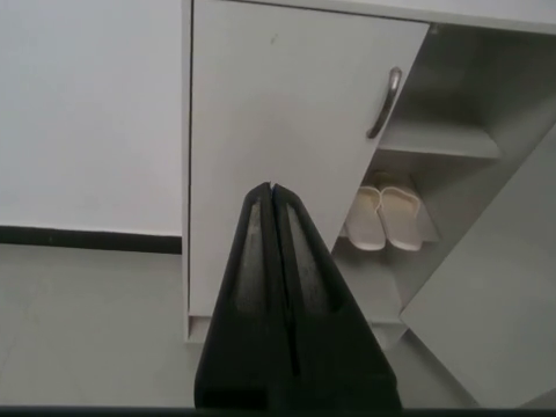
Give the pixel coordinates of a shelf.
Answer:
[381, 249]

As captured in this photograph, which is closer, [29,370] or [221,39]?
[221,39]

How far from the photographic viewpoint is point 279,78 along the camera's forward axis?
338 millimetres

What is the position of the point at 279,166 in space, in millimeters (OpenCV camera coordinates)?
(1, -45, 411)

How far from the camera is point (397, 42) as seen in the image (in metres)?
0.331

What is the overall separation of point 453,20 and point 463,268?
36.6 cm

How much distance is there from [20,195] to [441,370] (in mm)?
907

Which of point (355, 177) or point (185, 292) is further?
point (185, 292)

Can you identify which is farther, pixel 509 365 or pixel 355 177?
pixel 509 365

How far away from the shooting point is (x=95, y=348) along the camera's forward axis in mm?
679

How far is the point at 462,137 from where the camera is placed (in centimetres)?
53.4

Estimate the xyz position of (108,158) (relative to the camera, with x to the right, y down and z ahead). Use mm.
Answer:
(-305, -91, 659)

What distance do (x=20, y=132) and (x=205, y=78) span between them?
1.527 ft

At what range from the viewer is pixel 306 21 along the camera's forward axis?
0.307m

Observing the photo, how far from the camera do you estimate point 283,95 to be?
0.351 m

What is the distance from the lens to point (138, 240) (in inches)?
31.85

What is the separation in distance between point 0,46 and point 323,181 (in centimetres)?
49.2

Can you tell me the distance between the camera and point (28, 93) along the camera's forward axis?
55.9 centimetres
